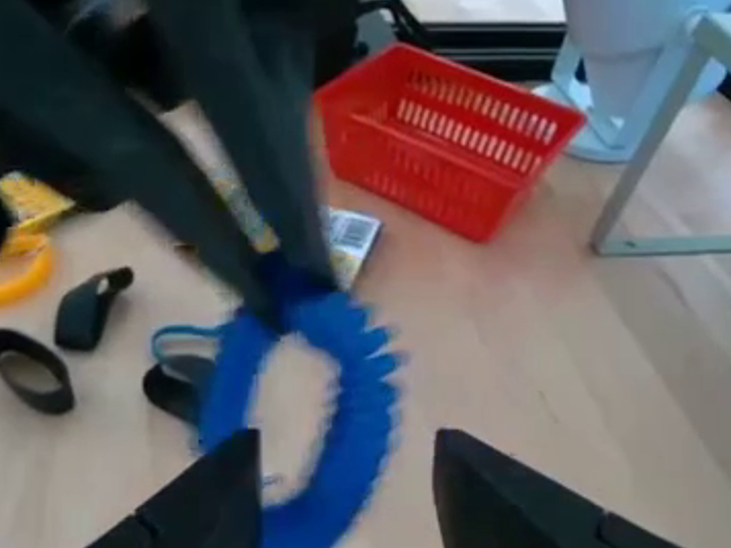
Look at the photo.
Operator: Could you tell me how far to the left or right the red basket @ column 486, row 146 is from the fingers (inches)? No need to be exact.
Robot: Right by 5 inches.
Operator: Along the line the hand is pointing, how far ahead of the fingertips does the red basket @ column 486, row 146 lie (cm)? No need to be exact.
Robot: 41 centimeters.
